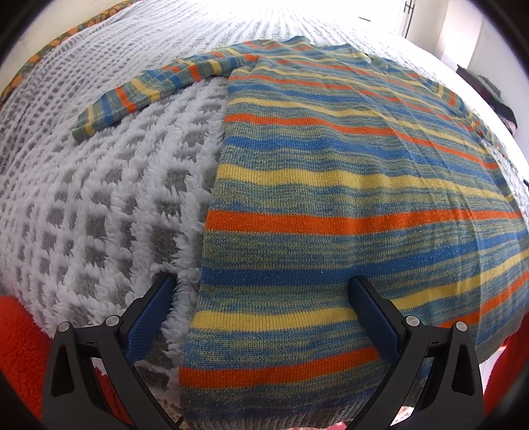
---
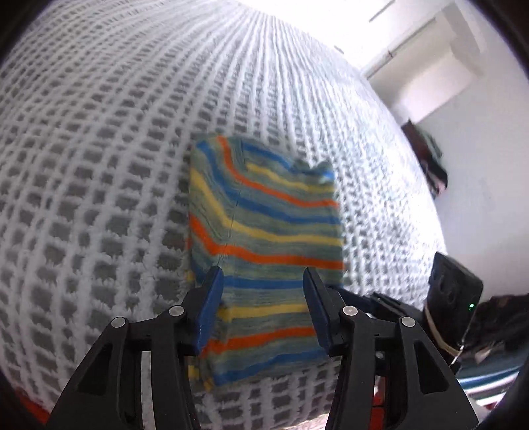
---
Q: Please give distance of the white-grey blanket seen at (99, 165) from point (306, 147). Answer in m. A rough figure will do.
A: 0.34
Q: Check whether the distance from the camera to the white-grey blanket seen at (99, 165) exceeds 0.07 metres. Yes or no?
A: yes
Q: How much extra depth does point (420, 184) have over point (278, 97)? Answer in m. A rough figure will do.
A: 0.23
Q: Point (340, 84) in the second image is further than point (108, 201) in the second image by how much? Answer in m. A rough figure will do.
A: 0.47
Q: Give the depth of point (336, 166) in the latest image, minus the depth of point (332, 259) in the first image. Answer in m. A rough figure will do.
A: 0.30
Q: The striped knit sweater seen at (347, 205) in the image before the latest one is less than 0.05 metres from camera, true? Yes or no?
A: no
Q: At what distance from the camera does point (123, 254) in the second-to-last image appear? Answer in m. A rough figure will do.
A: 0.10
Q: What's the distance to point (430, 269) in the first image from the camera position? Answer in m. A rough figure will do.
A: 0.09
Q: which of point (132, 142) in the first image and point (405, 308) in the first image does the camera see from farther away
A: point (132, 142) in the first image
